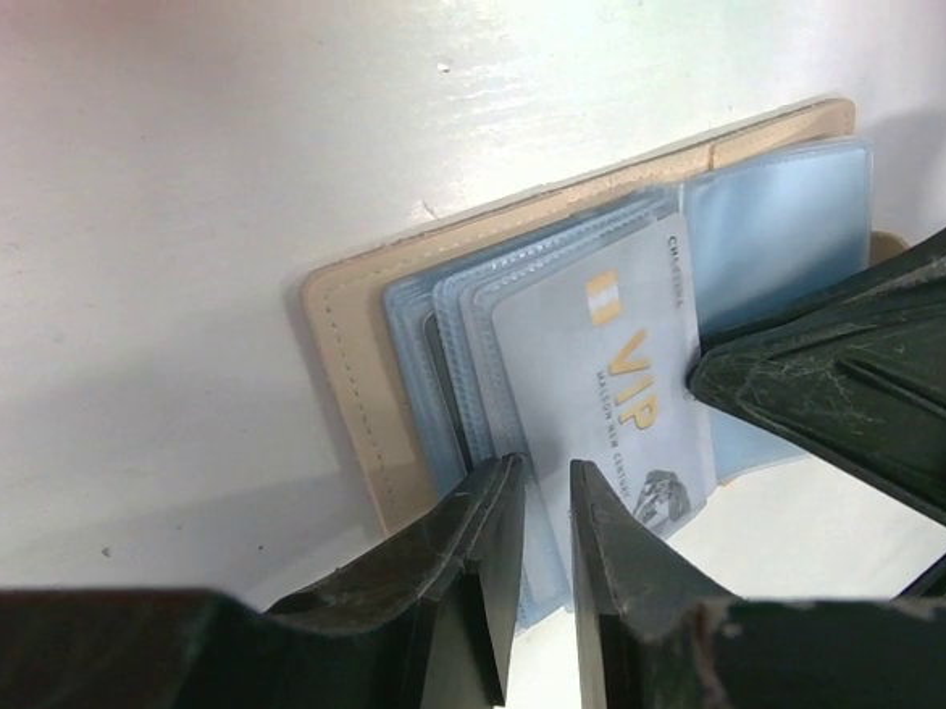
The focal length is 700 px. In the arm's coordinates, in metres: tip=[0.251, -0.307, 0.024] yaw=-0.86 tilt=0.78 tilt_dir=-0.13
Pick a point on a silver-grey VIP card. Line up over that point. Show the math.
Silver-grey VIP card: pixel (594, 327)
Where the gripper would land: (524, 461)
Offset right in the image ≈ 0.019 m
Offset up in the image ≈ 0.027 m
Image right, in the arm's axes = (cos(yaw), sin(yaw)) = (cos(-0.86), sin(-0.86)) = (0.652, -0.758)
Image up, in the arm's axes = (-sin(yaw), cos(yaw)) = (0.758, 0.652)
Move = offset right × image right + offset up × image up = 0.019 × (0.652, -0.758) + 0.027 × (0.758, 0.652) = (0.033, 0.003) m
New position = tip + move = (0.251, -0.307) + (0.033, 0.003) = (0.284, -0.304) m
Length of the move = √(0.033² + 0.003²) = 0.033 m
Lined up before the move (within 0.02 m)? 0.033 ≥ 0.02, so no
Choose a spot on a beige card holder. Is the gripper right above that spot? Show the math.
Beige card holder: pixel (341, 289)
Where the gripper would land: (524, 461)
Offset right in the image ≈ -0.032 m
Offset up in the image ≈ 0.041 m
Image right, in the arm's axes = (cos(yaw), sin(yaw)) = (cos(-0.86), sin(-0.86)) = (0.652, -0.758)
Image up, in the arm's axes = (-sin(yaw), cos(yaw)) = (0.758, 0.652)
Move = offset right × image right + offset up × image up = -0.032 × (0.652, -0.758) + 0.041 × (0.758, 0.652) = (0.010, 0.051) m
New position = tip + move = (0.251, -0.307) + (0.010, 0.051) = (0.261, -0.256) m
Length of the move = √(0.010² + 0.051²) = 0.052 m
Lined up (within 0.02 m)? 0.052 ≥ 0.02, so no
